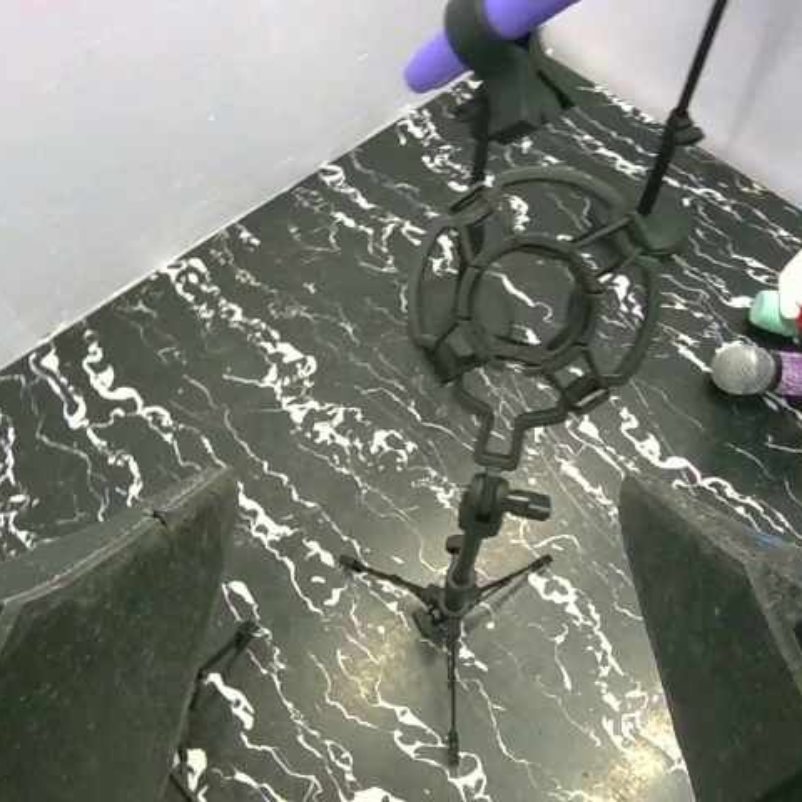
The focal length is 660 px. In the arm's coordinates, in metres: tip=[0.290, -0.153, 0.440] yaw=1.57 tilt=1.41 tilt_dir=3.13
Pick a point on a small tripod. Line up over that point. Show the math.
Small tripod: pixel (490, 500)
Spot straight below the gripper: (409, 702)
Offset right in the picture ≈ 0.030 m
Offset up in the picture ≈ 0.043 m
Picture right, in the arm's axes = (cos(yaw), sin(yaw)) = (cos(1.57), sin(1.57)) = (0.001, 1.000)
Picture up, in the arm's axes = (-sin(yaw), cos(yaw)) = (-1.000, 0.001)
Move = offset right × picture right + offset up × picture up = 0.030 × (0.001, 1.000) + 0.043 × (-1.000, 0.001) = (-0.043, 0.030) m
Goal = tip + move = (0.290, -0.153) + (-0.043, 0.030) = (0.247, -0.123) m
Distance to move = √((-0.043)² + 0.030²) = 0.052 m
Lined up before moving (within 0.02 m)? 0.052 ≥ 0.02, so no
